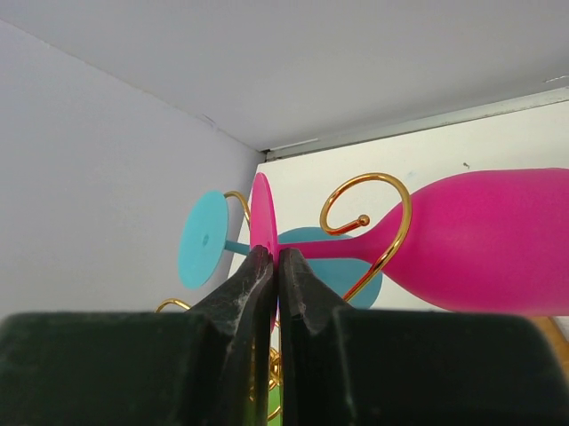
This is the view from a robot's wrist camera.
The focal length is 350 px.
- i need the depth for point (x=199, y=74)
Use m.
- Maybe 0.632 m.
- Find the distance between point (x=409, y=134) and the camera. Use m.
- About 0.584 m from the camera.
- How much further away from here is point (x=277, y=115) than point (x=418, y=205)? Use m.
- It's 0.552 m farther away.
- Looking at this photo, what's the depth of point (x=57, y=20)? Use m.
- 0.557 m or so.
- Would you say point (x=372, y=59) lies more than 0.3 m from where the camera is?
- Yes
